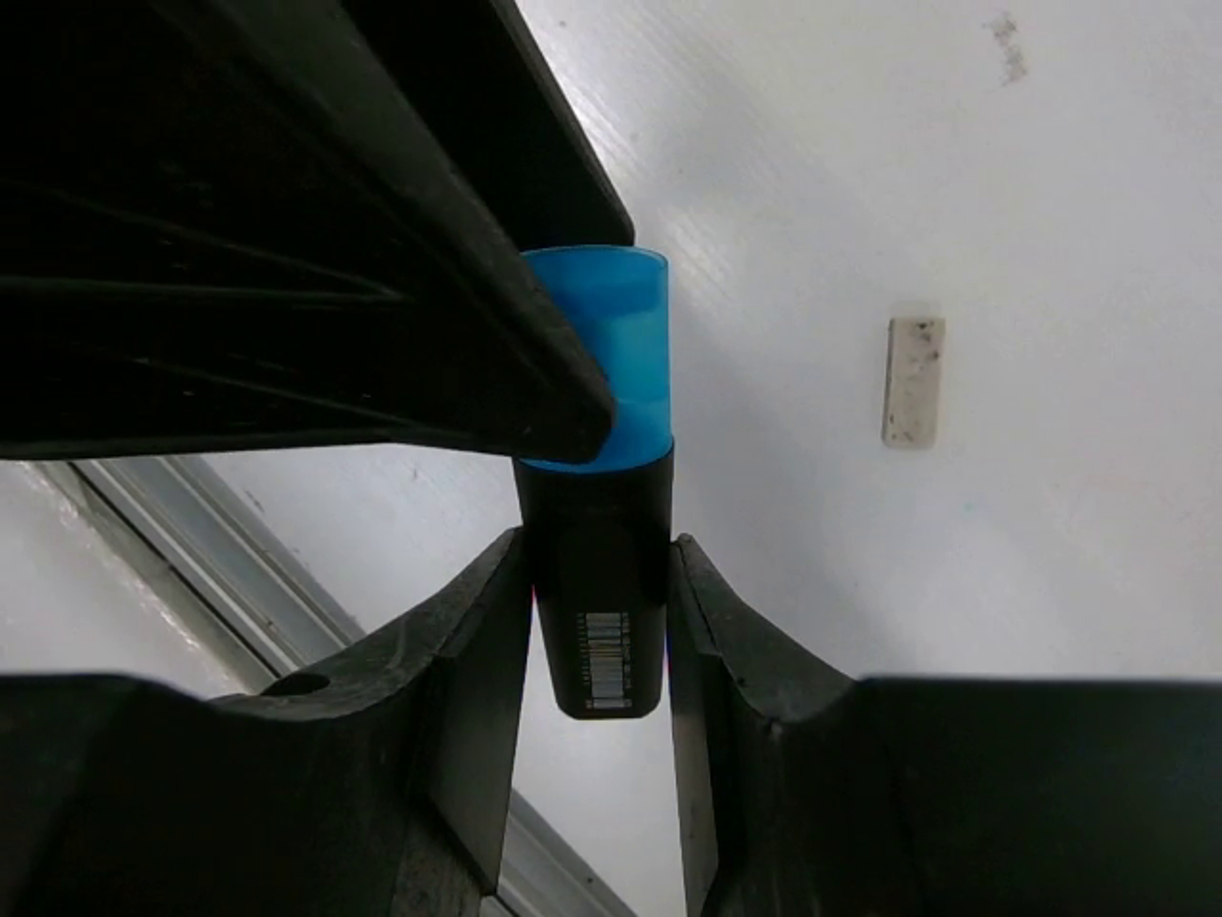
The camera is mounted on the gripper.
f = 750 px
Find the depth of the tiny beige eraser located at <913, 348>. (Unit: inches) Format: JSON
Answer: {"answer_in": 12.2}
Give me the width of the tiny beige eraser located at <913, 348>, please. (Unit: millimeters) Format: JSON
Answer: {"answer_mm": 21}
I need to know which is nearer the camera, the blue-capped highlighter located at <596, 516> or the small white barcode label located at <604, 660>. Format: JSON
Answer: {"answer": "small white barcode label"}
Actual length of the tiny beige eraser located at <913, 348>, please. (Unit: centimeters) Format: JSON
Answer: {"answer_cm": 5.5}
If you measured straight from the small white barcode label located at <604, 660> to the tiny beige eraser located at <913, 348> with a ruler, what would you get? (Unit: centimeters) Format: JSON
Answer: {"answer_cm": 26.3}
